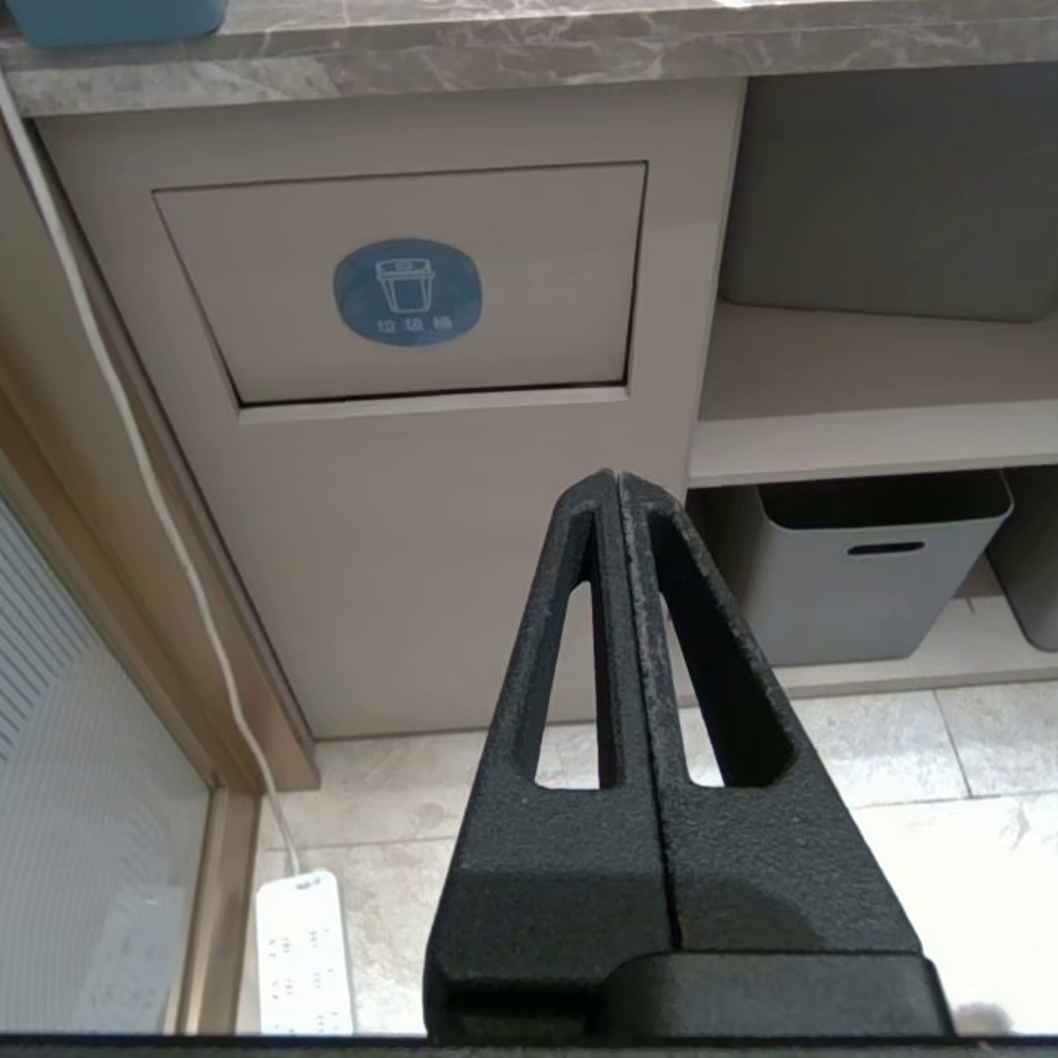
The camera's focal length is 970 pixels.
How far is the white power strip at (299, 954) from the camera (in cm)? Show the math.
Physical size ~ 9.6 cm
Opposite edges: (257, 956), (347, 952)
Apparent size = sqrt((347 - 257)**2 + (956 - 952)**2) = 90 px
Distance from the camera = focal length * physical size / apparent size = 970 * 9.6 / 90 = 103.5 cm
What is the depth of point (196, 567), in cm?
80.5
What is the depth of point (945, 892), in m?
1.066
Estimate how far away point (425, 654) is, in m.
1.035
